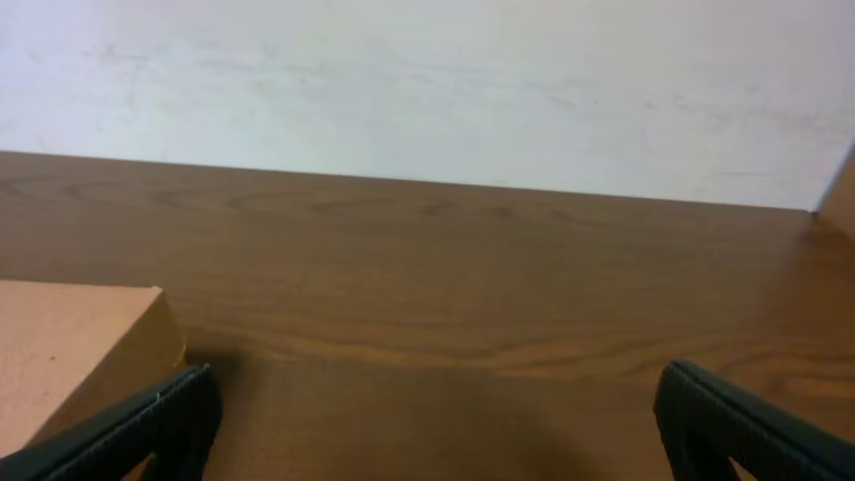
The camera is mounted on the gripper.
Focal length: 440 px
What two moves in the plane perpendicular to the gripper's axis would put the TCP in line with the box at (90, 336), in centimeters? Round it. 15 cm to the left and 5 cm down.
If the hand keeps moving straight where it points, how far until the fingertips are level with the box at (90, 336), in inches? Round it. 3 in.
